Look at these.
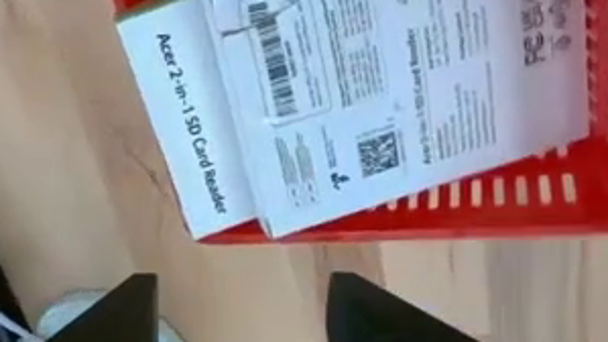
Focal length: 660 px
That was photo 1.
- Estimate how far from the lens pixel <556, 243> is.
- I'd say 290 millimetres.
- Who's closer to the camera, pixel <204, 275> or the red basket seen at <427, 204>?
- Pretty sure it's the red basket seen at <427, 204>.
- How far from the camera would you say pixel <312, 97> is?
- Around 207 millimetres.
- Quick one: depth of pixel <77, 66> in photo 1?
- The depth is 294 millimetres.
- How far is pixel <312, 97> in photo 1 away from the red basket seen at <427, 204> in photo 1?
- 61 millimetres or so.
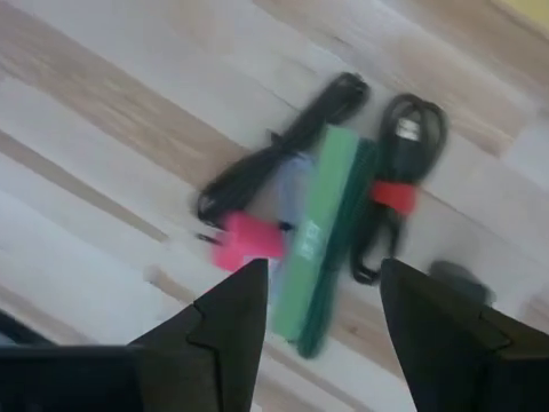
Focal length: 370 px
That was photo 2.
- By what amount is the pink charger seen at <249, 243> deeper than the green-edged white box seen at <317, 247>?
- Estimated 51 millimetres.
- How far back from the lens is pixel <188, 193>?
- That's 285 millimetres.
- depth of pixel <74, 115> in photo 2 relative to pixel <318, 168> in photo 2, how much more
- Around 101 millimetres deeper.
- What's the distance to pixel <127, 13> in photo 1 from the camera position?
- Its depth is about 202 millimetres.
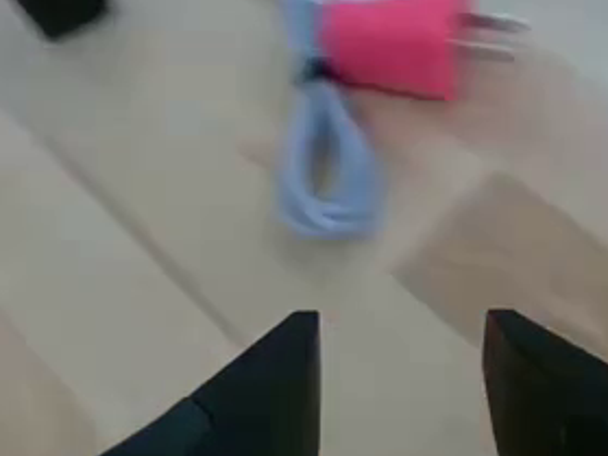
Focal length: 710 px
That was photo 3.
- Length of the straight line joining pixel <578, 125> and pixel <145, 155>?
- They're about 143 millimetres apart.
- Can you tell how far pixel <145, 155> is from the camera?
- 246 millimetres from the camera.
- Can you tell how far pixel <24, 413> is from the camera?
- The depth is 211 millimetres.
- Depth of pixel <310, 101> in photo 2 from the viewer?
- Roughly 260 millimetres.
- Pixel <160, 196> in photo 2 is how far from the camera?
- That's 289 millimetres.
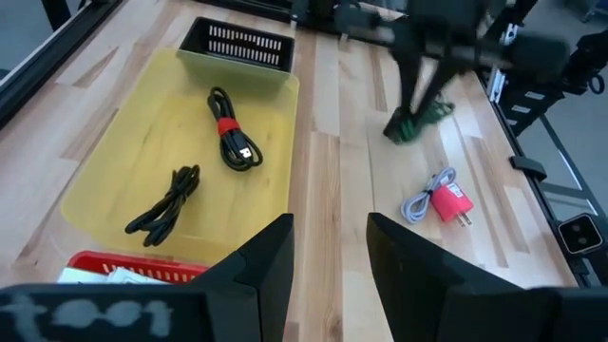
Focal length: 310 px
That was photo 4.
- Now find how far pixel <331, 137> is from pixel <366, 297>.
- roughly 229 millimetres
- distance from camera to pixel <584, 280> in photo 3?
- The depth is 187 millimetres.
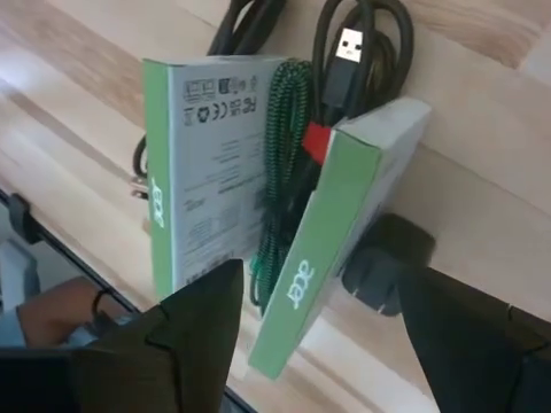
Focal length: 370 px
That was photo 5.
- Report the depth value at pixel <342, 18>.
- Roughly 174 millimetres.
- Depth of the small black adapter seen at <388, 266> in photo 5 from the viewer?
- Depth: 163 millimetres.
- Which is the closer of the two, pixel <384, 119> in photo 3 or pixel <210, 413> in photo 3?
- That would be pixel <210, 413> in photo 3.
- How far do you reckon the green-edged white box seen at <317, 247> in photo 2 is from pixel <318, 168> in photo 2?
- That's roughly 41 millimetres.
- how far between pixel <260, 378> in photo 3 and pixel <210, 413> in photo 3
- 10 millimetres or so.
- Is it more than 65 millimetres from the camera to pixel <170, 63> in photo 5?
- Yes
